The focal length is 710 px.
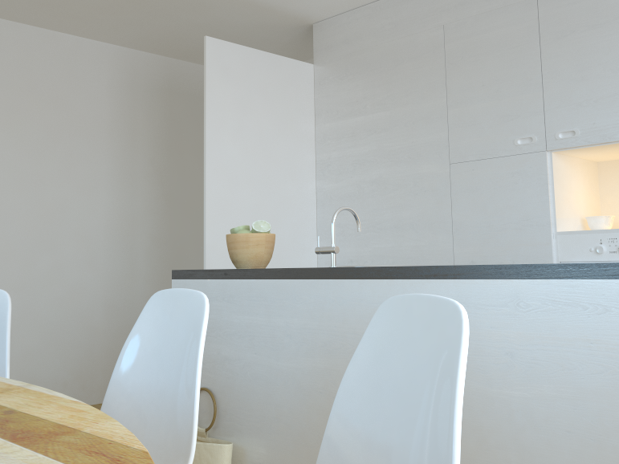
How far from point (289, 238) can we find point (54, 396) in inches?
139

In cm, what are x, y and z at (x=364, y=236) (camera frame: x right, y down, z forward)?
(35, 3, 465)

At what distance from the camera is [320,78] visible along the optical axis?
4968 mm

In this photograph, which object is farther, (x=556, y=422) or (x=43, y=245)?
(x=43, y=245)

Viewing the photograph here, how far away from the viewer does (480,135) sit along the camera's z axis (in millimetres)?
4059

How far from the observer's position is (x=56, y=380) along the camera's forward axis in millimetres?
4986

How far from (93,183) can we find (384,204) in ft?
7.25

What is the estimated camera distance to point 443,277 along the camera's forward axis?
2.08 meters

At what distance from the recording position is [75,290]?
5104 mm

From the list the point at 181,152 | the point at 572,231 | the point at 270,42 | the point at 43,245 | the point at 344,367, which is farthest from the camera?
the point at 181,152

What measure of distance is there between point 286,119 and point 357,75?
22.3 inches

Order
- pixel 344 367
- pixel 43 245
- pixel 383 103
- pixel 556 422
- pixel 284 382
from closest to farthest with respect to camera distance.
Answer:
pixel 556 422, pixel 344 367, pixel 284 382, pixel 383 103, pixel 43 245

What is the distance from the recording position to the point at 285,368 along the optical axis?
8.33 ft

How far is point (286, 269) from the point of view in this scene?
255cm

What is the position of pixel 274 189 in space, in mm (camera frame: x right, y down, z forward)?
(-229, -285, 4693)

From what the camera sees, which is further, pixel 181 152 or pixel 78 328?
pixel 181 152

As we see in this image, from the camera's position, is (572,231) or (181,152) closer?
(572,231)

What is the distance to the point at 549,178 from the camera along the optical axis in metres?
3.79

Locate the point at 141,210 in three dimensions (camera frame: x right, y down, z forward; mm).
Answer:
(-1312, -167, 5520)

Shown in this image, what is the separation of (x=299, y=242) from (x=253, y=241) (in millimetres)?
1985

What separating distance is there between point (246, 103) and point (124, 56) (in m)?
1.49

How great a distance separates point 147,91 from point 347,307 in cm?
381

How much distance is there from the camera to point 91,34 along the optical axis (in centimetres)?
516
